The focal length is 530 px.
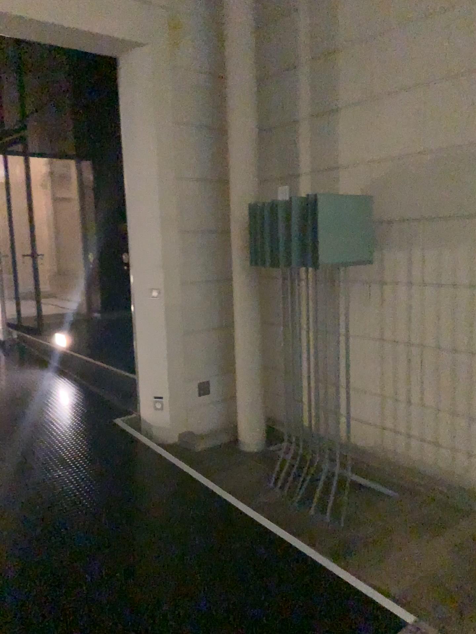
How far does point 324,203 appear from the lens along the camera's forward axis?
116 inches

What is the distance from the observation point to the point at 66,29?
3.42m

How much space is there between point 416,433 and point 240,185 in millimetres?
2103

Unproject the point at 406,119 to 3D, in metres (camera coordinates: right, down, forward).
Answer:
(1.06, -1.20, 3.30)

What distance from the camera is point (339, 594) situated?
7.38 ft

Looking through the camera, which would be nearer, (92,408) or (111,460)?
(111,460)

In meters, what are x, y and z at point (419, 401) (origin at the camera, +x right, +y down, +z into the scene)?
(1.19, 0.60, 3.45)

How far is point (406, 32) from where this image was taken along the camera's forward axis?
3.23 metres

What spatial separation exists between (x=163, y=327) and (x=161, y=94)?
175 cm

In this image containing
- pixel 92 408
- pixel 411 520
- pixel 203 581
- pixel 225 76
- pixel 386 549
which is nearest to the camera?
pixel 203 581

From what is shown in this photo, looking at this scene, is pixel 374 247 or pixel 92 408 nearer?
pixel 374 247

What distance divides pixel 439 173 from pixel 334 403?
152cm

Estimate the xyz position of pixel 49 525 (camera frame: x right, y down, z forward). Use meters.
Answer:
(-0.99, 1.13, 2.78)

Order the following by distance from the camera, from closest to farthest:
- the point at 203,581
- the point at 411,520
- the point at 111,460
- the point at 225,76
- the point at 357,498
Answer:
the point at 203,581 → the point at 411,520 → the point at 357,498 → the point at 111,460 → the point at 225,76

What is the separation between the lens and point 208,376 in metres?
4.39

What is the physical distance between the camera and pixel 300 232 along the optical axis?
307 centimetres

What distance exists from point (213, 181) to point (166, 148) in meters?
0.48

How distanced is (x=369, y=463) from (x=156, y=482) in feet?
4.58

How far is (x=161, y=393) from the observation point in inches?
164

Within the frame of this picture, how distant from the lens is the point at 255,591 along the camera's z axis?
229cm

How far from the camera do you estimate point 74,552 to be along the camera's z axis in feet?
8.38

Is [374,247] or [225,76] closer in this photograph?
[374,247]

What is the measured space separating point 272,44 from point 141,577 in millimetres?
3769
